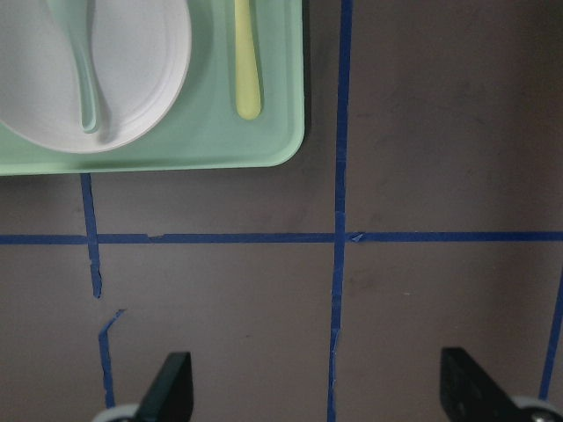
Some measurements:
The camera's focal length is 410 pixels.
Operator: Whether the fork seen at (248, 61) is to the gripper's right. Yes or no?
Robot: No
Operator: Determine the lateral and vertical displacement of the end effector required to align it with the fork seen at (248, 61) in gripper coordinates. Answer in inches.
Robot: Left by 1.7 in and up by 6.6 in
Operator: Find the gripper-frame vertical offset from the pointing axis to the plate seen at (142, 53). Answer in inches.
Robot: Up by 6.9 in
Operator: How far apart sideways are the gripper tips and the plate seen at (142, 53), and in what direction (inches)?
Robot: Left by 5.4 in
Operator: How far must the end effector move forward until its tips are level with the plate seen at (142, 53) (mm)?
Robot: 213 mm
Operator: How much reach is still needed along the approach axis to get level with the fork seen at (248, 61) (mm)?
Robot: 213 mm
